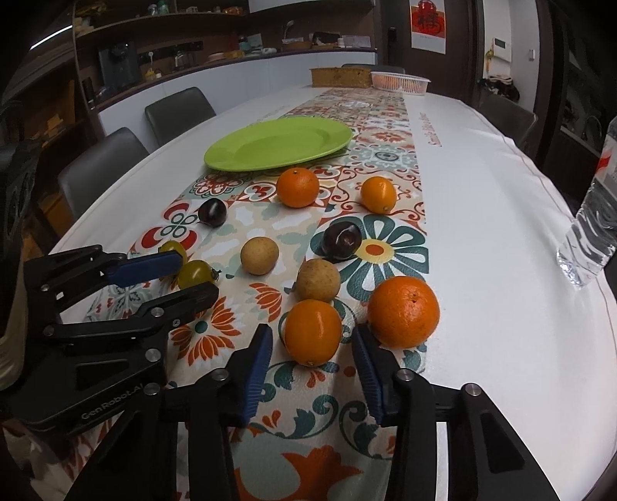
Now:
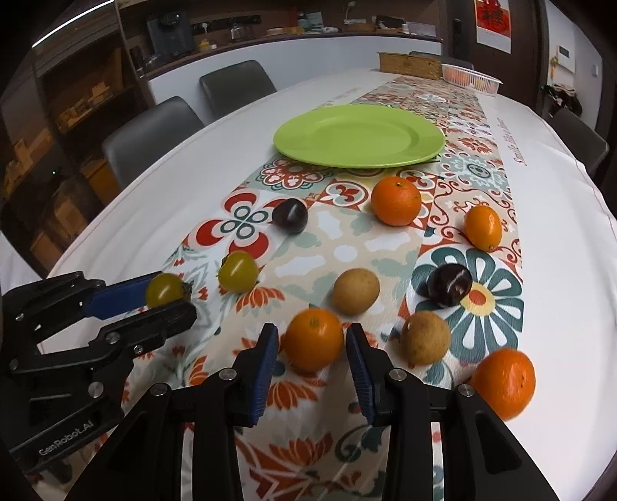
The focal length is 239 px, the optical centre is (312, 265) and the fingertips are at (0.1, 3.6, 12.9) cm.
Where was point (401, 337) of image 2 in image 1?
[296, 283]
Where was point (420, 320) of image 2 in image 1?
[306, 264]
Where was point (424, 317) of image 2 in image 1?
[310, 261]
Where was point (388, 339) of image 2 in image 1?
[291, 291]
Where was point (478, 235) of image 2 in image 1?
[372, 201]
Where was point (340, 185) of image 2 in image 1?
[256, 186]
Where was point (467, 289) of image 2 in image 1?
[357, 241]
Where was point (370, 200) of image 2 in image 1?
[277, 192]
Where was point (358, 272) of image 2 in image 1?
[257, 238]
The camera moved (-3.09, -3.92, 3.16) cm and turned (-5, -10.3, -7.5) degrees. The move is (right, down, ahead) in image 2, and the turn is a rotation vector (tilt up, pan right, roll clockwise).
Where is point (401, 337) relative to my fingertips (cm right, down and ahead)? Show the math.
Match in image 1: (296, 283)
Lens distortion: too large to triangulate
Estimated depth ≈ 11.6 cm
Right of the camera ≈ 4.7 cm
Down from the camera ≈ 3.8 cm
Offset = (right, down, depth) - fingertips = (4.7, 3.8, 11.6) - (0.1, 3.6, 12.9) = (4.6, 0.2, -1.3) cm
Between the fingers? maybe
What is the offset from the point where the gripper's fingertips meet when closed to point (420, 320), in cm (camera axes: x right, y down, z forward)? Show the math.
Match in image 1: (306, 264)
Lens distortion: small
Corrected for the turn = (306, 264) rotated by (5, 10.3, 7.5) degrees = (351, 245)
Parallax in y = 245 - 320 = -75 px
Pixels from centre = 245 - 265 = -20 px
Depth = (focal length × move down - pixels from centre × move ahead) / parallax = (239 × (-3.92) - (-20) × 3.16) / (-75) = (-936.88 - (-63.2)) / (-75) = -873.68 / (-75) = 11.6 cm
Right of the camera ≈ 5.8 cm
Down from the camera ≈ 3.0 cm
Offset = (right, down, depth) - fingertips = (5.8, 3.0, 11.6) - (0.1, 3.6, 12.9) = (5.7, -0.6, -1.3) cm
Between the fingers? no
